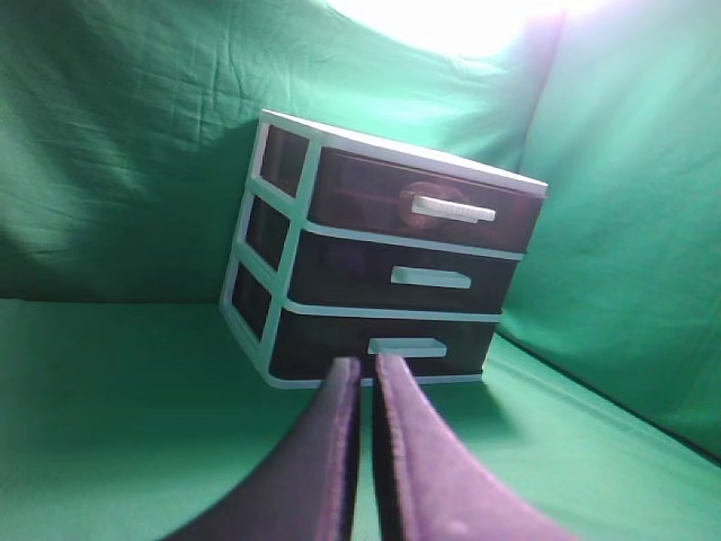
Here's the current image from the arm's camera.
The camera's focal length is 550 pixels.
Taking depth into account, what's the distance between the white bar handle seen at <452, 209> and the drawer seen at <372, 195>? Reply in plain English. Best guess: 4.0 inches.
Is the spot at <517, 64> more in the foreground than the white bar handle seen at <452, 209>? no
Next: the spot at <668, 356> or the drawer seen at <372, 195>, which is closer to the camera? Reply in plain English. The drawer seen at <372, 195>, it seems.
